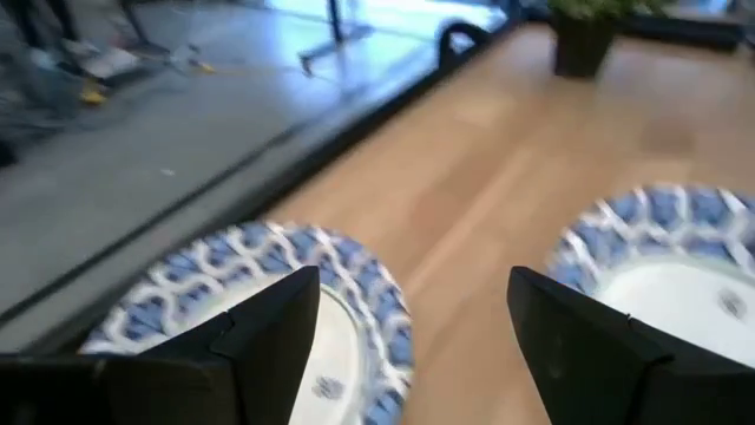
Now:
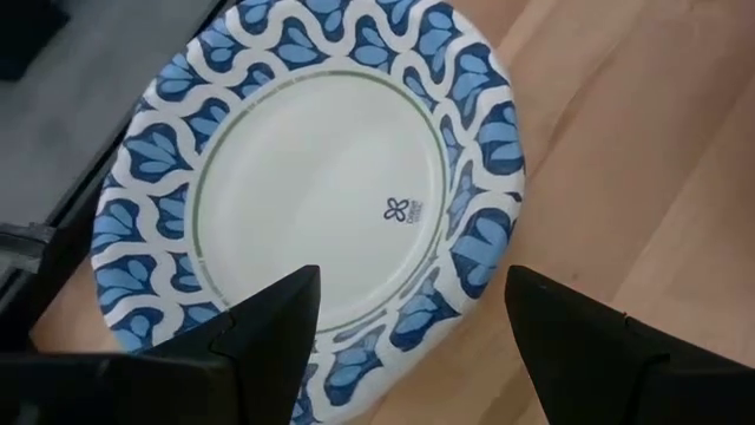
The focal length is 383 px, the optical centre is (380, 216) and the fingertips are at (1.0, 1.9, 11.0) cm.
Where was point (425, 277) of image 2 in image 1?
out of view
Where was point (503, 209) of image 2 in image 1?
[398, 390]
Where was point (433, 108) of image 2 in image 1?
[362, 319]
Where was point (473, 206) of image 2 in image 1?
[380, 386]
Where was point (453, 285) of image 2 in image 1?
out of view
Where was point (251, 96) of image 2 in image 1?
[232, 288]
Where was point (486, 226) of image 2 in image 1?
[388, 401]
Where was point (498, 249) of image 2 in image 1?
[393, 416]
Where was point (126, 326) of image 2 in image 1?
out of view
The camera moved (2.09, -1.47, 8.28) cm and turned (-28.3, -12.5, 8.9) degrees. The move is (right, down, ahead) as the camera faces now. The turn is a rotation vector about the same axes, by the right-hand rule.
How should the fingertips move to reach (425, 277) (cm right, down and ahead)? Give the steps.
Same point in image 1: out of view, so can't triangulate
Estimated depth ≈ 12.6 cm
Right of the camera = (x - centre x) * depth / focal length = (425 - 380) * 12.6 / 383 = 1.5 cm
Down from the camera = (y - centre y) * depth / focal length = (277 - 216) * 12.6 / 383 = 2.0 cm
Offset = (right, down, depth) - fingertips = (1.5, 2.0, 12.6) - (1.0, 1.9, 11.0) = (0.5, 0.1, 1.6) cm
Is that point where the fingertips would close? no
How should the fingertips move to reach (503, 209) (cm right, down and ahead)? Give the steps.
Same point in image 1: (398, 390)
Lens distortion: small, but there's too little parallax to triangulate reliably
Estimated depth ≈ 11.5 cm
Right of the camera = (x - centre x) * depth / focal length = (503 - 380) * 11.5 / 383 = 3.7 cm
Down from the camera = (y - centre y) * depth / focal length = (209 - 216) * 11.5 / 383 = -0.2 cm
Offset = (right, down, depth) - fingertips = (3.7, -0.2, 11.5) - (1.0, 1.9, 11.0) = (2.7, -2.1, 0.5) cm
Is that point where the fingertips would close? maybe
